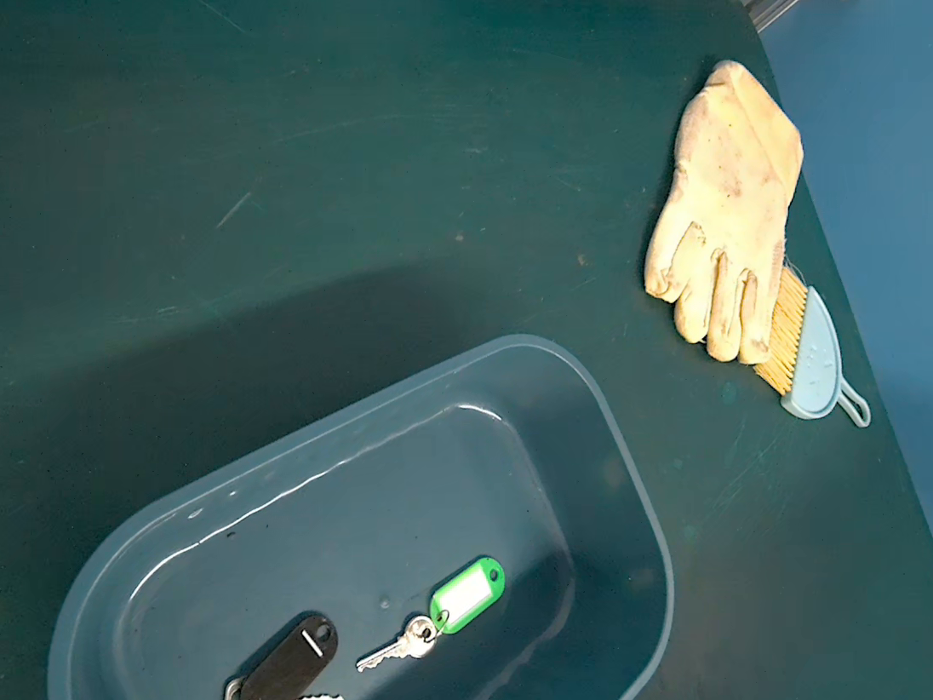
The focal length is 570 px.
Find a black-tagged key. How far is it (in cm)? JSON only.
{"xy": [302, 653], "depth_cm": 24.7}
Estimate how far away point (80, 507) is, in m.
0.221
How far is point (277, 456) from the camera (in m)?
0.205
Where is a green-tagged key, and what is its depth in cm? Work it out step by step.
Location: (472, 589)
Endpoints: (434, 621), (501, 567)
Span in pixels = √((501 - 434)² + (621 - 567)²) = 86 px
Real span ≈ 4.5 cm
Distance = focal length × real span / span in pixels = 570 × 4.5 / 86 = 29.8 cm
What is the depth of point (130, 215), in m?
0.248
